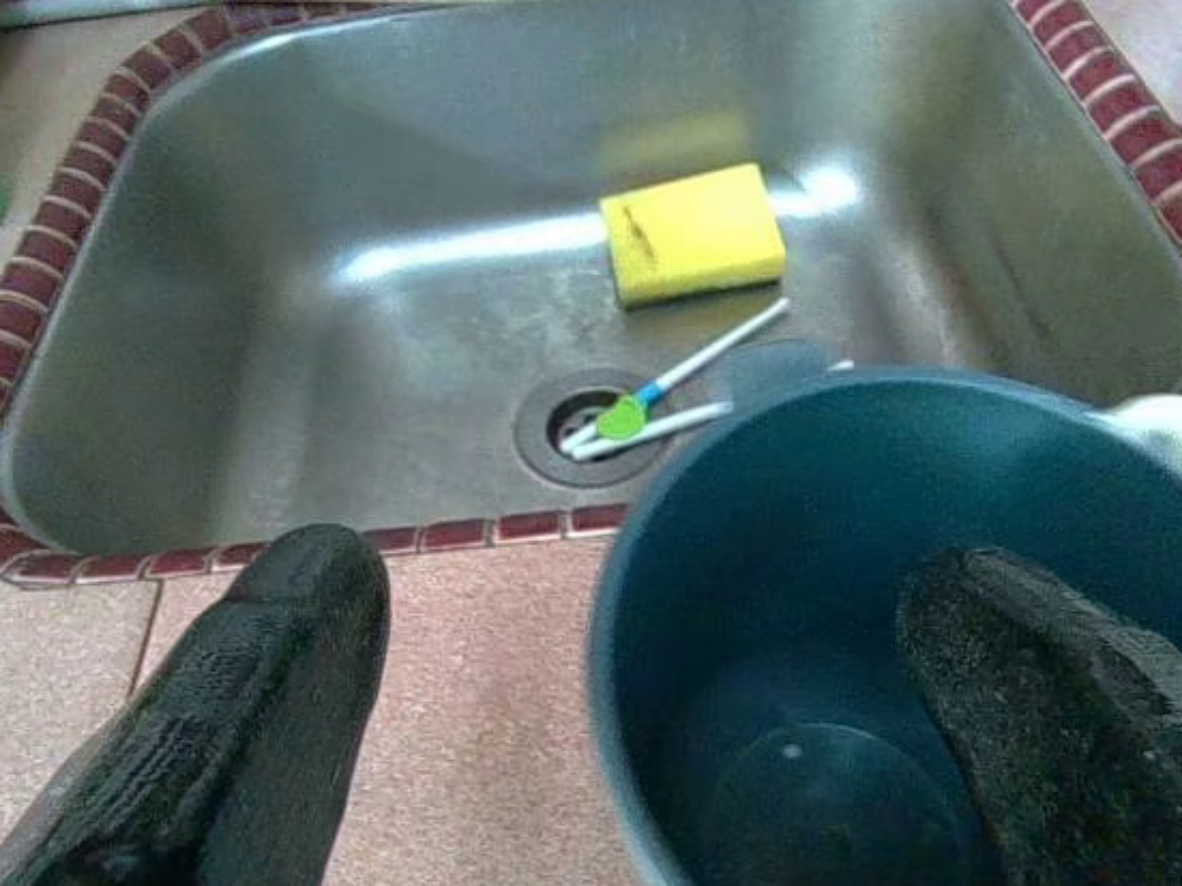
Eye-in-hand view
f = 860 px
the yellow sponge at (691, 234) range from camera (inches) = 19.1
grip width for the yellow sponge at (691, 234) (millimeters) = 94
